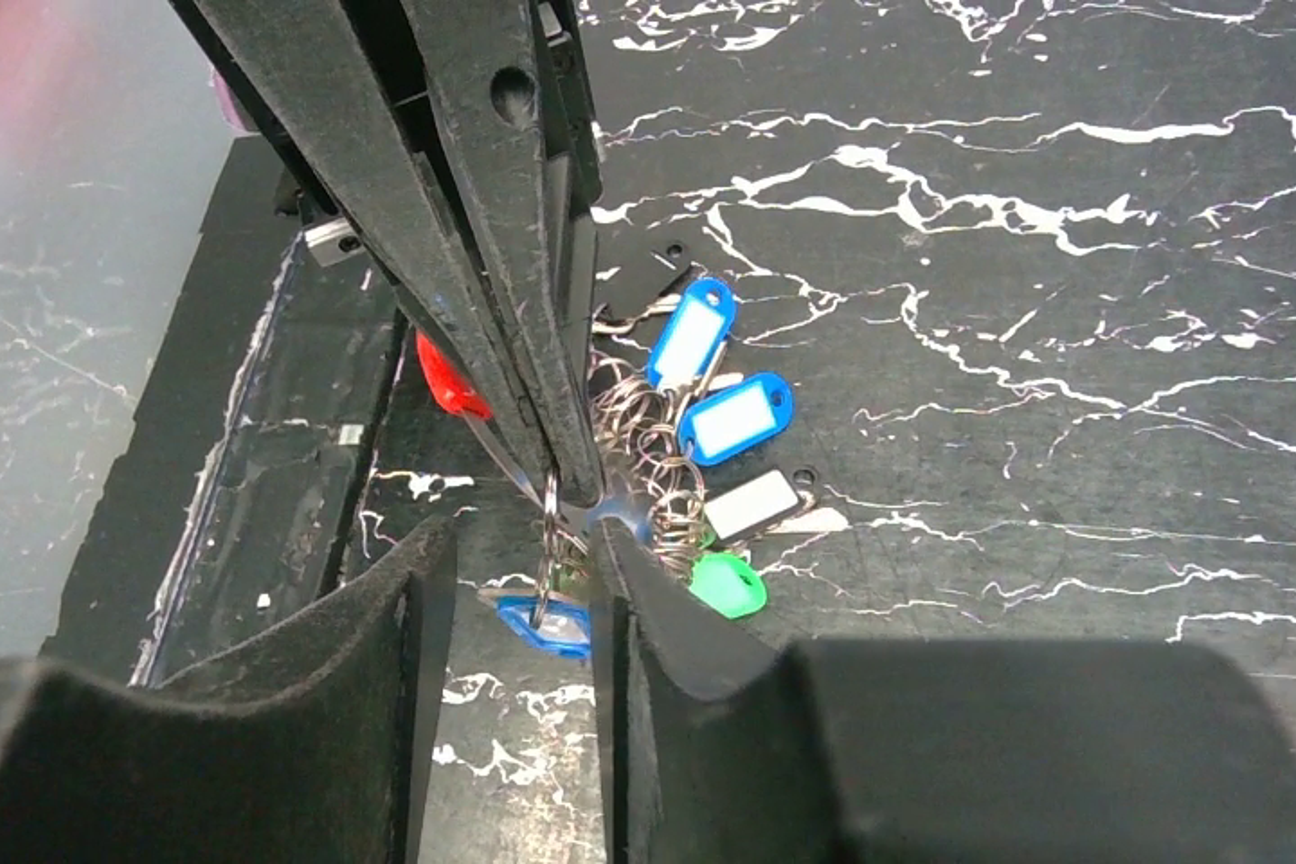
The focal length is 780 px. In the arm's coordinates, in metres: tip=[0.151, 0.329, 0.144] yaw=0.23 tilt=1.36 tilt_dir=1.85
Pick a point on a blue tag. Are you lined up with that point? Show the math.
Blue tag: at (740, 418)
Going straight down, the gripper lands at: (621, 663)
Gap right in the picture: about 0.049 m
Gap up in the picture: about 0.076 m
Picture right, in the arm's axes = (cos(yaw), sin(yaw)) = (cos(0.23), sin(0.23)) = (0.974, 0.228)
Picture up, in the arm's axes = (-sin(yaw), cos(yaw)) = (-0.228, 0.974)
Move = gap right * picture right + gap up * picture up = 0.049 * (0.974, 0.228) + 0.076 * (-0.228, 0.974) = (0.030, 0.085) m
Goal = tip + move = (0.151, 0.329) + (0.030, 0.085) = (0.181, 0.414) m
Length of the move = sqrt(0.030^2 + 0.085^2) = 0.090 m
Lined up (within 0.02 m)? 0.090 >= 0.02, so no
